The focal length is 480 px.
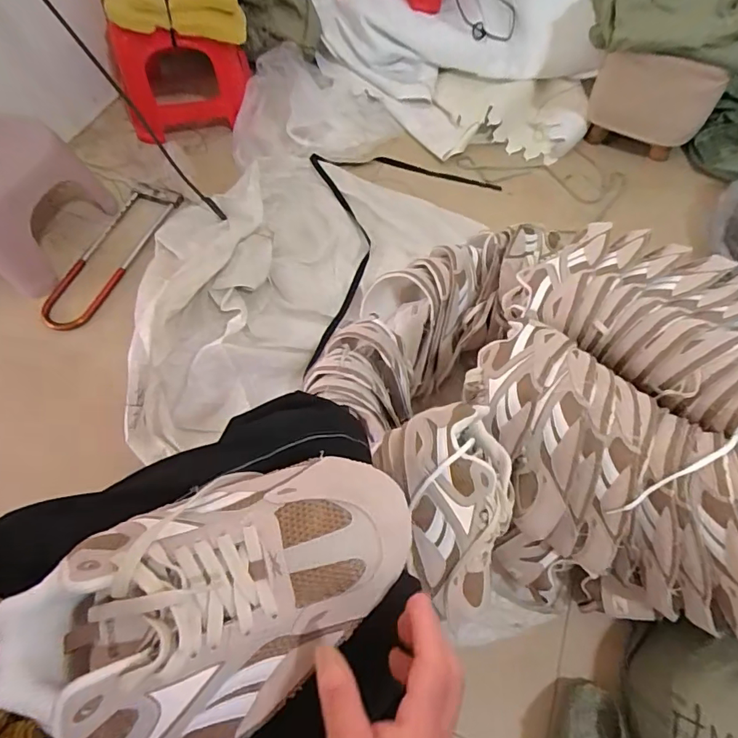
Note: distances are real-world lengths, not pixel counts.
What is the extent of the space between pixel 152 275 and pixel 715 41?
122.0 cm

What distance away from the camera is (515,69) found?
1.349 m

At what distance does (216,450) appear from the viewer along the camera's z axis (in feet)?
1.320

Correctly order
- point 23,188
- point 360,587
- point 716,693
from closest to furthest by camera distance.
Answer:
1. point 360,587
2. point 716,693
3. point 23,188

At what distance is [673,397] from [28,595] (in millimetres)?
684

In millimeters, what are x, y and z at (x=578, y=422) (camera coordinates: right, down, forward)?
(240, 62, 549)

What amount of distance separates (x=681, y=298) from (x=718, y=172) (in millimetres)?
824

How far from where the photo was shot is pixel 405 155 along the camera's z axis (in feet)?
4.022

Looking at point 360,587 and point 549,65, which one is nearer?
point 360,587

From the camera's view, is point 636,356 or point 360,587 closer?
point 360,587

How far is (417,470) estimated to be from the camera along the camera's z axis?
0.507 m

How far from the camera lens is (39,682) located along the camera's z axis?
0.285 meters

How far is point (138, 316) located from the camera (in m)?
0.851

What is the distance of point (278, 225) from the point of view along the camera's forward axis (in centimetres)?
107.8

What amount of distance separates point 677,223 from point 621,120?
0.939ft

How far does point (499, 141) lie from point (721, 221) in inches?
21.88

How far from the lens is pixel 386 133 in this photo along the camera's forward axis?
52.06 inches

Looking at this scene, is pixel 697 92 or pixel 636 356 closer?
pixel 636 356

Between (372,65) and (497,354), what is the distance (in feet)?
3.590

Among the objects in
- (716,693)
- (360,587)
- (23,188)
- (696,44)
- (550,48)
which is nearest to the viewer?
(360,587)

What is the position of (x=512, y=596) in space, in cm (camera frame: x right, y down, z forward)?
(21.6, 34.2, 72.2)

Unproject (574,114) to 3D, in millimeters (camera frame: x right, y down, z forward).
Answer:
(556, -685, 1301)

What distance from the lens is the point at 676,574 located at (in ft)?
1.767
